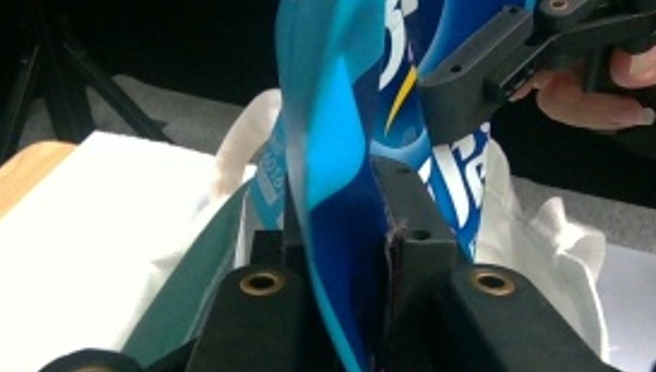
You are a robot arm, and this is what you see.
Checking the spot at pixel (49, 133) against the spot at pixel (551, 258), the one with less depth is the spot at pixel (551, 258).
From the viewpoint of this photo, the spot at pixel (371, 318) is 8 cm away.
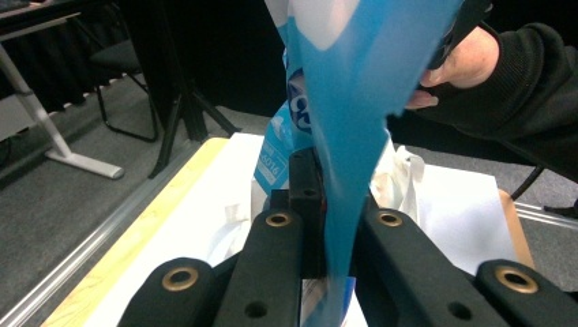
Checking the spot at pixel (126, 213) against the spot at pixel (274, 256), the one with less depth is the spot at pixel (274, 256).
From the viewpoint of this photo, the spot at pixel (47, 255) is 115 cm away.
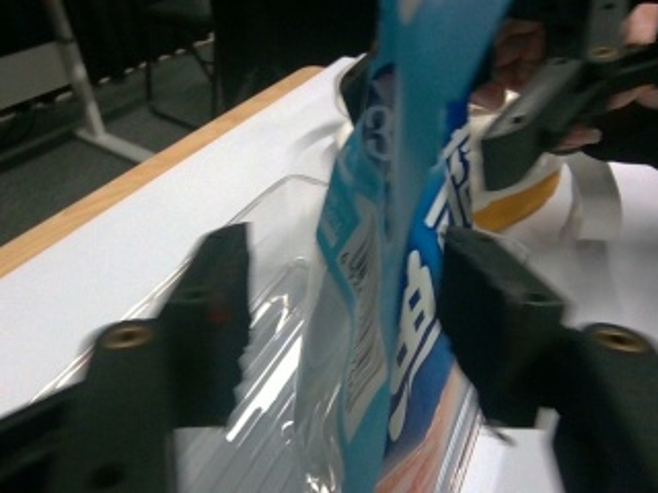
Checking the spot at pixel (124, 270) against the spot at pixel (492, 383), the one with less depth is the spot at pixel (492, 383).
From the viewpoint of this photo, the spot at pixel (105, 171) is 160 cm away.
